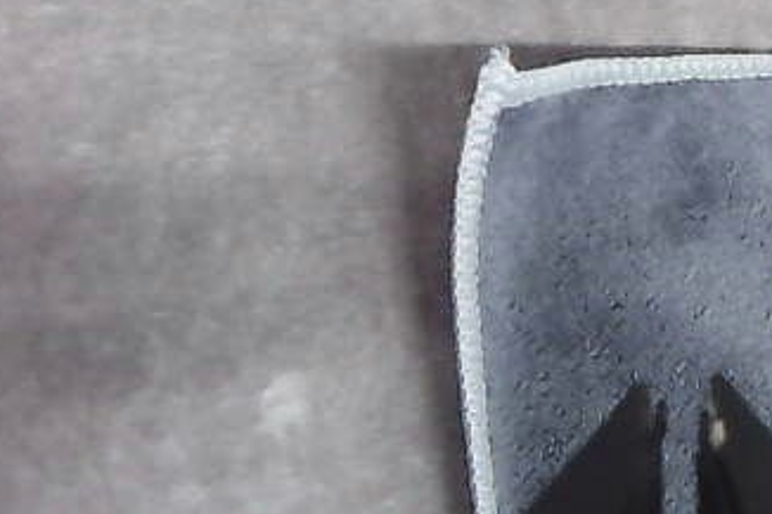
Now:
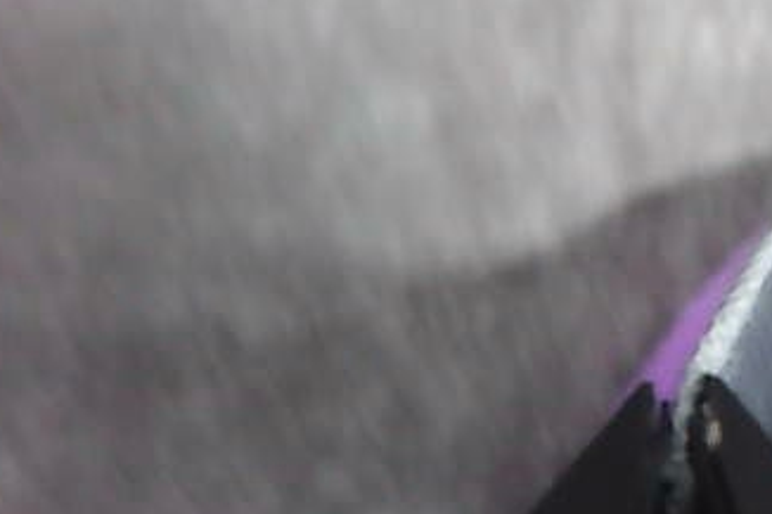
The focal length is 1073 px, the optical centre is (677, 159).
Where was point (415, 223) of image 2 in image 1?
[415, 39]
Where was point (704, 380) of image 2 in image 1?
on the gripper
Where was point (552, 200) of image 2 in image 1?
[504, 44]
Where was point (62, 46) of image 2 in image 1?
out of view
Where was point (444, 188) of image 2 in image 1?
[433, 24]
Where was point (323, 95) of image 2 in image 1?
out of view
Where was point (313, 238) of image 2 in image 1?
[354, 34]
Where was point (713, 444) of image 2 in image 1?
on the gripper
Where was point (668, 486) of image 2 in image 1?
on the gripper
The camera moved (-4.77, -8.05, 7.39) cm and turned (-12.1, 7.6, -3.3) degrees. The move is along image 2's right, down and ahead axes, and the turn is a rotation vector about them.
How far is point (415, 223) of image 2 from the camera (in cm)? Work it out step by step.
Same point in image 1: (415, 39)
Lens distortion: small
Without the rotation = (415, 39) rotated by (12.1, -7.6, 3.3) degrees = (255, -232)
Parallax in y = -232 - 223 = -455 px
Pixels from centre = -232 - 159 = -391 px
Depth = (focal length · move down - pixels from centre · move ahead) / parallax = (1073 · (-8.05) - (-391) · 7.39) / (-455) = (-8637.65 - (-2889.49)) / (-455) = -5748.16 / (-455) = 12.6 cm
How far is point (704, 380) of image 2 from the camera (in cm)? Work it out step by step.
Same point in image 1: it moves with the camera, so can't triangulate
Depth ≈ 12.4 cm
